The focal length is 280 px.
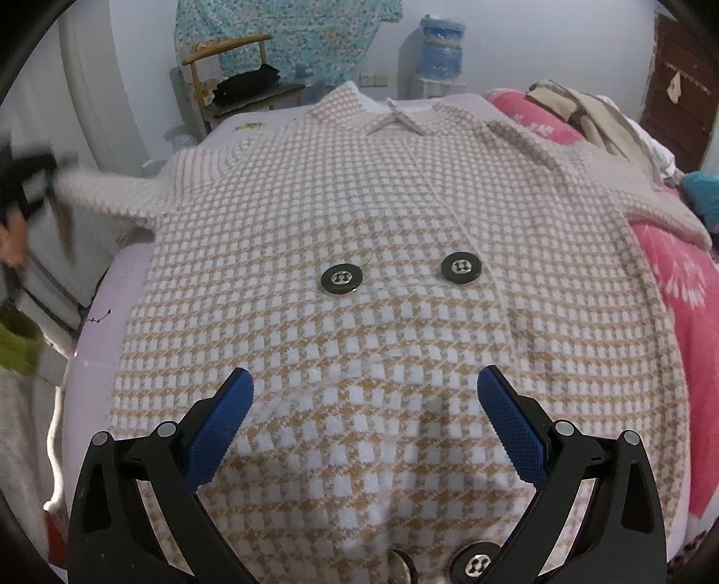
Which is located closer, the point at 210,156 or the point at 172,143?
the point at 210,156

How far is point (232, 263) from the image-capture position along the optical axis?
18.7 cm

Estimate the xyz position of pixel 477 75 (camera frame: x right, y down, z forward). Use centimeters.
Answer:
(63.7, -126.6, 110.3)

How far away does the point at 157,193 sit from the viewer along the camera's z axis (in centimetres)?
24.6

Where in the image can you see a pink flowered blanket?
(682,288)

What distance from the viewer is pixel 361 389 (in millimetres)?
114

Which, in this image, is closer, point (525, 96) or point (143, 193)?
point (143, 193)

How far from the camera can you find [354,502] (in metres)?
0.08

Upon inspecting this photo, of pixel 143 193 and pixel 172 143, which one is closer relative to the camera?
pixel 143 193

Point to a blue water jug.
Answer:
[442, 49]

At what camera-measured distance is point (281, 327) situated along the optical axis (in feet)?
0.50

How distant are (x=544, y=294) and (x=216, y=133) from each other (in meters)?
0.48

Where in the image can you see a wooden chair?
[224,47]

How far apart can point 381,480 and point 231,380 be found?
7.0 cm

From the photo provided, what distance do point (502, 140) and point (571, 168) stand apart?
3.82 inches

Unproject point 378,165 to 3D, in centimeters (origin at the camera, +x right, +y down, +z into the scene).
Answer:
(1.2, -13.0, 25.5)

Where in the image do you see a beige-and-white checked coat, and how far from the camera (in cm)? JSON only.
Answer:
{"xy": [359, 216], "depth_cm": 20.5}

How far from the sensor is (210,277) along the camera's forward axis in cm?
18.0

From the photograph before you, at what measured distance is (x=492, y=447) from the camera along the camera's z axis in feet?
0.33

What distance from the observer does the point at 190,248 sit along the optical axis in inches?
7.72

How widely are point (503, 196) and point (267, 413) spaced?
261mm

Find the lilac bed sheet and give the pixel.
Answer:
(116, 288)
